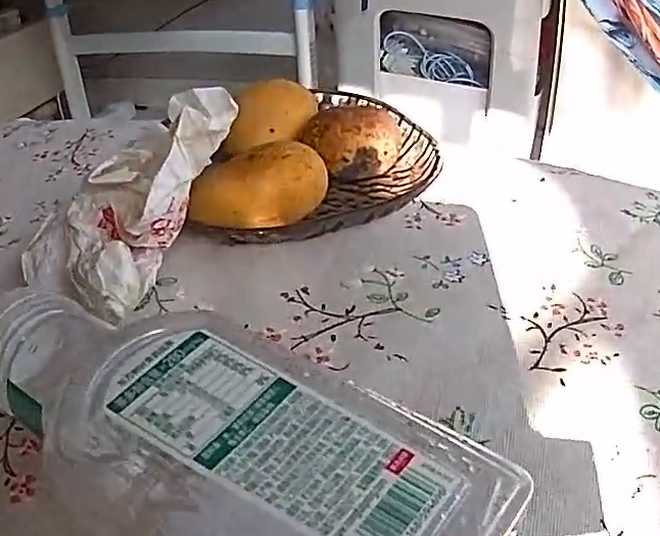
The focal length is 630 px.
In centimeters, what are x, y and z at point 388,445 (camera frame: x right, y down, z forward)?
(1.2, 3.4, 11.8)

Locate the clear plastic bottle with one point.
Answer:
(269, 472)

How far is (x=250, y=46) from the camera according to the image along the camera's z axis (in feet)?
3.910

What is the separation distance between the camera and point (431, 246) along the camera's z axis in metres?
0.271

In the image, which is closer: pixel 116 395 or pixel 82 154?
pixel 116 395

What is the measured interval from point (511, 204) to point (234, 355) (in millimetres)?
207

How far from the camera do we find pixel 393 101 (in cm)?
113.1

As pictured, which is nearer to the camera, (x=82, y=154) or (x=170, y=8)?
(x=82, y=154)

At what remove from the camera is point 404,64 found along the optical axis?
110.1 cm

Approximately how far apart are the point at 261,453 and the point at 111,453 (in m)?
0.031

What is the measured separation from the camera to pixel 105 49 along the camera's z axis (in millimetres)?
1313

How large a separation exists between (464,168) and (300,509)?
25.4 centimetres

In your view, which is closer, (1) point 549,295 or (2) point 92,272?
(2) point 92,272

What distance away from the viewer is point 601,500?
0.168m

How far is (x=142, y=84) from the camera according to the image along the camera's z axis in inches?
58.12

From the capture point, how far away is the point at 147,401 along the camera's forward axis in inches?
4.87

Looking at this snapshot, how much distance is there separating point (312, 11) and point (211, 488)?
1.133 m

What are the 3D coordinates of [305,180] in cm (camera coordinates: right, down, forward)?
(-1.0, -3.8, 27.1)
